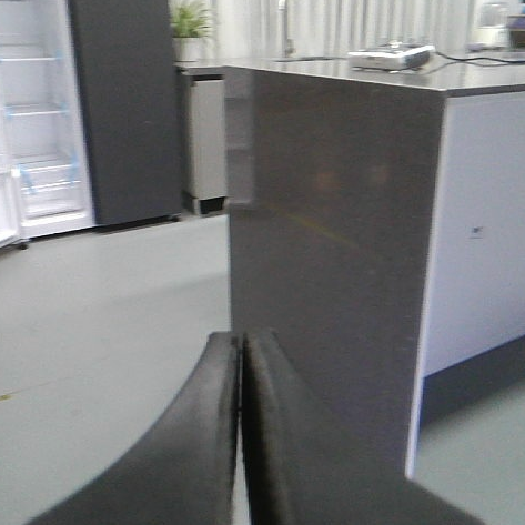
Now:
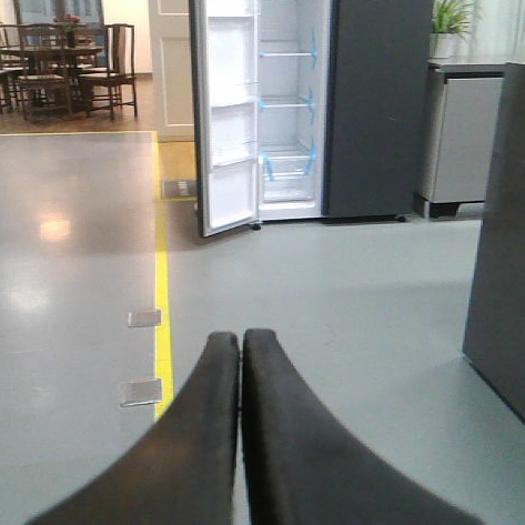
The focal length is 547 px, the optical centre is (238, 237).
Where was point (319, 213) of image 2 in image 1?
[91, 223]
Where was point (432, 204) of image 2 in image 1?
[201, 201]
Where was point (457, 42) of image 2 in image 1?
[201, 46]
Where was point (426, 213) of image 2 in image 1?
[197, 210]
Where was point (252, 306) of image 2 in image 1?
[20, 334]
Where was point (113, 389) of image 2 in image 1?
out of view
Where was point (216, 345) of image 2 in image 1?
on the gripper
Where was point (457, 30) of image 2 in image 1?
[199, 34]
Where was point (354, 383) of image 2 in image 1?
[132, 392]
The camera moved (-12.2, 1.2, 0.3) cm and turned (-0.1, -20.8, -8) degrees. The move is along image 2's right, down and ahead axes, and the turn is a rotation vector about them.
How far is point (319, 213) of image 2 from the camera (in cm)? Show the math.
Match in image 1: (91, 223)
Lens distortion: small
Without the rotation = (91, 223) rotated by (0.1, 20.8, 8) degrees = (296, 216)
Disparity in x = 296 - 319 = -23 px
Pixels from centre = 296 - 238 = 58 px
Depth = (focal length × move right - pixels from centre × move ahead) / disparity = (547 × (-12.2) - 58 × 0.3) / (-23) = (-6673.4 - 17.4) / (-23) = -6690.8 / (-23) = 290.9 cm
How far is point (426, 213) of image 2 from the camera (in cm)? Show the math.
Match in image 1: (197, 210)
Lens distortion: small
Without the rotation = (197, 210) rotated by (0.1, 20.8, 8) degrees = (404, 217)
Disparity in x = 404 - 426 = -22 px
Pixels from centre = 404 - 238 = 166 px
Depth = (focal length × move right - pixels from centre × move ahead) / disparity = (547 × (-12.2) - 166 × 0.3) / (-22) = (-6673.4 - 49.8) / (-22) = -6723.2 / (-22) = 305.6 cm
